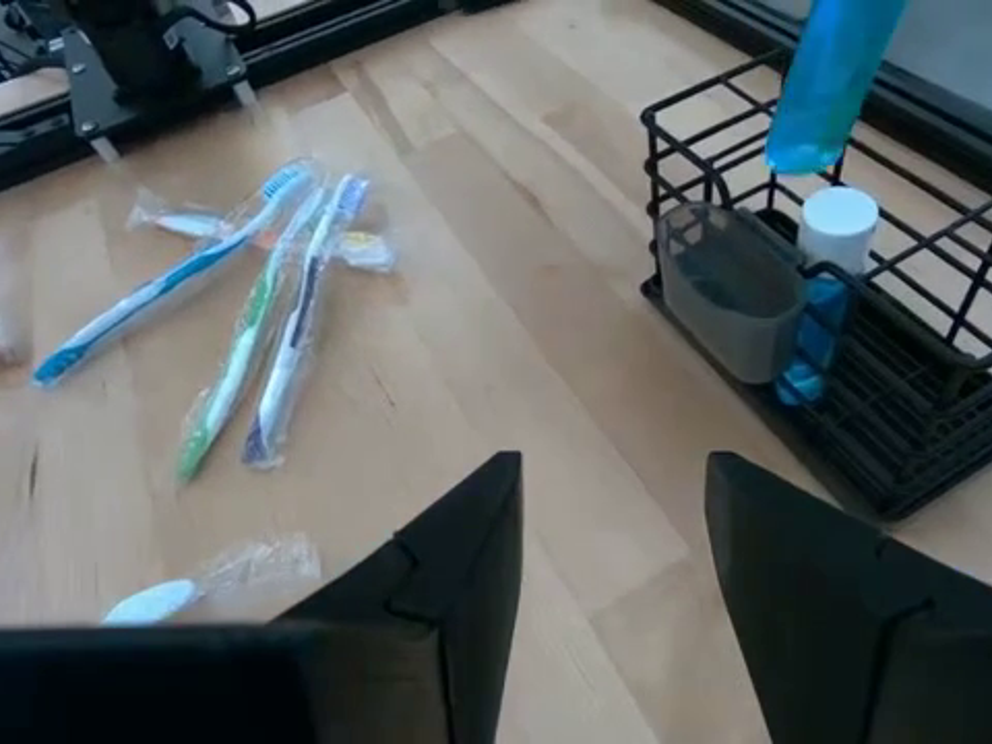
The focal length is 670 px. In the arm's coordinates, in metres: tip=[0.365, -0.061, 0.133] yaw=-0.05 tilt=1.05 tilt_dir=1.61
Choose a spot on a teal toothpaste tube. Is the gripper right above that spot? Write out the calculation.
Teal toothpaste tube: pixel (835, 81)
Spot straight below the gripper: (660, 697)
Gap right in the image ≈ 0.066 m
Gap up in the image ≈ 0.124 m
Image right, in the arm's axes = (cos(yaw), sin(yaw)) = (cos(-0.05), sin(-0.05)) = (0.999, -0.050)
Image up, in the arm's axes = (-sin(yaw), cos(yaw)) = (0.050, 0.999)
Move = gap right × image right + gap up × image up = 0.066 × (0.999, -0.050) + 0.124 × (0.050, 0.999) = (0.072, 0.121) m
Goal = tip + move = (0.365, -0.061) + (0.072, 0.121) = (0.437, 0.060) m
Length of the move = √(0.072² + 0.121²) = 0.141 m
Lined up (within 0.02 m)? 0.141 ≥ 0.02, so no
